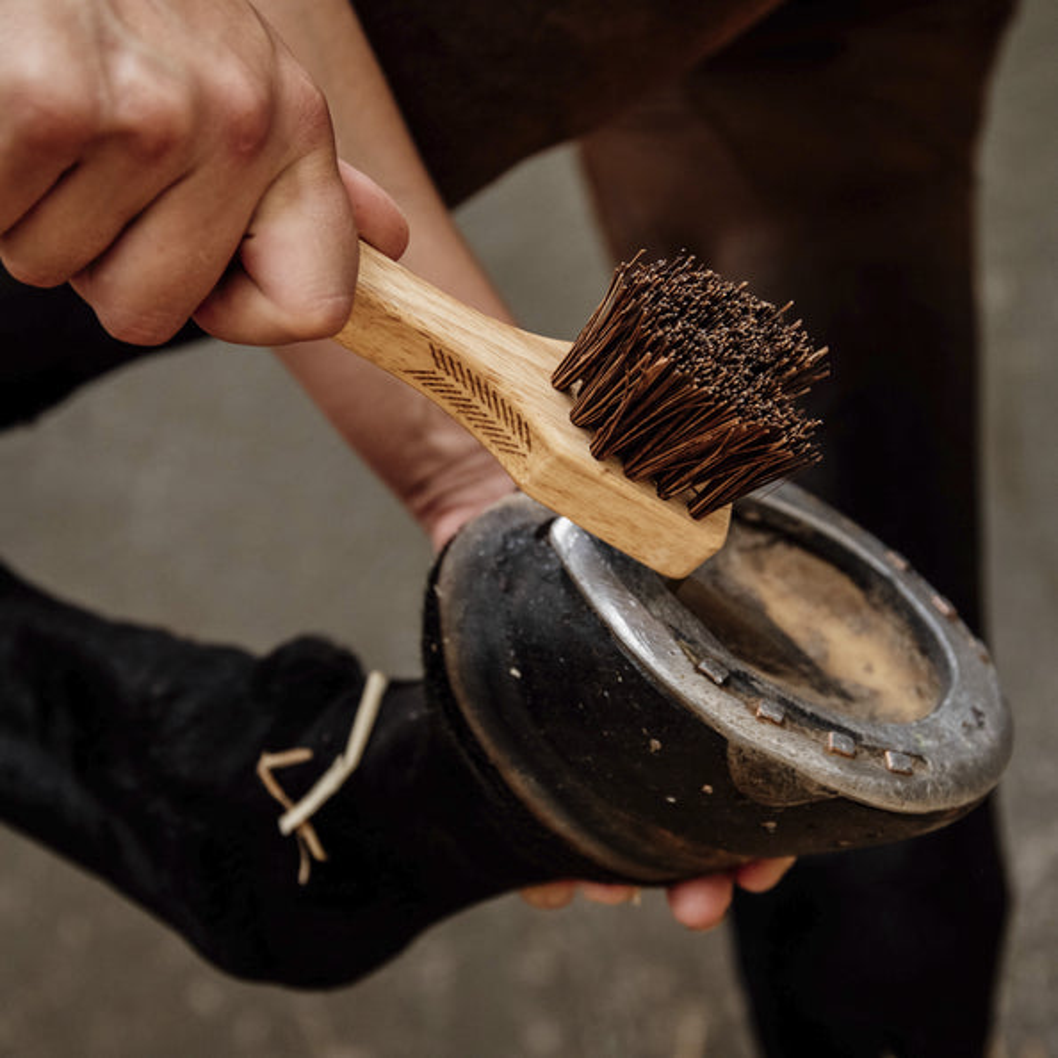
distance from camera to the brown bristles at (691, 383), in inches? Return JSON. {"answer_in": 18.5}
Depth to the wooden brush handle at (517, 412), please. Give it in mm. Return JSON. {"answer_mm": 486}
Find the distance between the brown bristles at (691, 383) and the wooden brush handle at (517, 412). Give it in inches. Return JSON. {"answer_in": 1.8}
